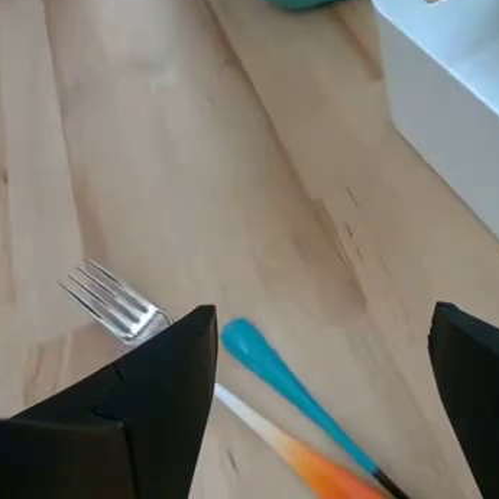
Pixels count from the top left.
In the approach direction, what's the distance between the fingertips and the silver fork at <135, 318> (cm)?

12.6cm or so.

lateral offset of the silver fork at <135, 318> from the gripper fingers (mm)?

About 92mm to the left, I think.

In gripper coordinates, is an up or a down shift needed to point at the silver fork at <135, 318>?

Move down.

